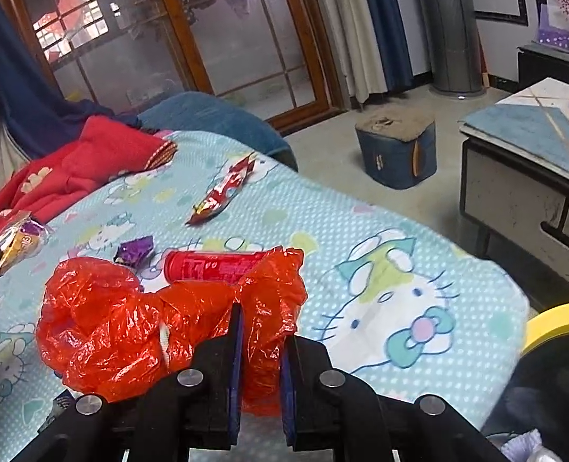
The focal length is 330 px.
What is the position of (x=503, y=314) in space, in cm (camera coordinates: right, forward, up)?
(14.6, 17.6, -5.4)

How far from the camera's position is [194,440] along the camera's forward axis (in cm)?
5.9

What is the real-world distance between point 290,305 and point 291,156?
899 millimetres

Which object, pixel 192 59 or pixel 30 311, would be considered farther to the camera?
pixel 192 59

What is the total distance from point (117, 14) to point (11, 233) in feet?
5.865

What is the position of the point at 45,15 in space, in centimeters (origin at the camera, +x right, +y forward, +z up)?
(-125.8, 111.2, 118.2)

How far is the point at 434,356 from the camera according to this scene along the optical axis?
162 mm

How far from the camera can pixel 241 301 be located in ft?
0.356

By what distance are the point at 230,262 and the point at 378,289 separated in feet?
0.362

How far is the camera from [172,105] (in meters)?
1.286

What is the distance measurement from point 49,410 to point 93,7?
1907 mm

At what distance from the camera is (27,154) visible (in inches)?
39.62

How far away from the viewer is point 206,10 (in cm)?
153.1

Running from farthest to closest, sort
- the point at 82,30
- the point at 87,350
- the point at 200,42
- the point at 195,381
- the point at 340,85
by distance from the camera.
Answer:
the point at 340,85 > the point at 200,42 > the point at 82,30 > the point at 87,350 > the point at 195,381

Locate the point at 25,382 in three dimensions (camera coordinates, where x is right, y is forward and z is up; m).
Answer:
(-0.237, 0.208, -0.142)

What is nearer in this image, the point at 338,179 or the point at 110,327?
the point at 110,327

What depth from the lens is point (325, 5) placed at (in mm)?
1621

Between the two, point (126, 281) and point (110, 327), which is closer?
point (110, 327)

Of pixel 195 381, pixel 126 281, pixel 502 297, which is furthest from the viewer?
pixel 502 297

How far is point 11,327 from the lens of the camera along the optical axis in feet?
0.899

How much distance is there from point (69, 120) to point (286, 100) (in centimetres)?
133.9

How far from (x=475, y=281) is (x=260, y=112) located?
6.528 ft

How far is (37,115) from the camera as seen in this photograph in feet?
3.606
